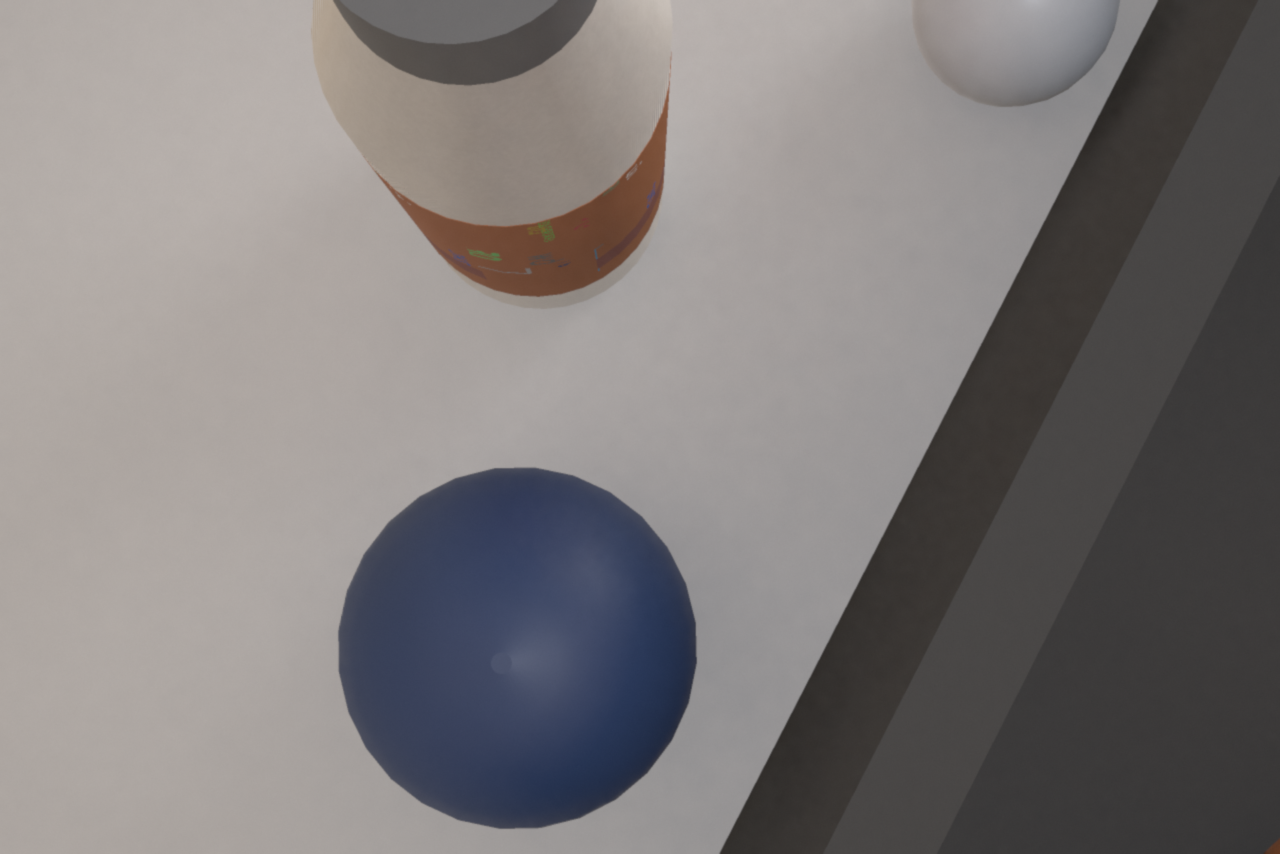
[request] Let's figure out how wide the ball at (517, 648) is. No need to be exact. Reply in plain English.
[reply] roughly 2 in
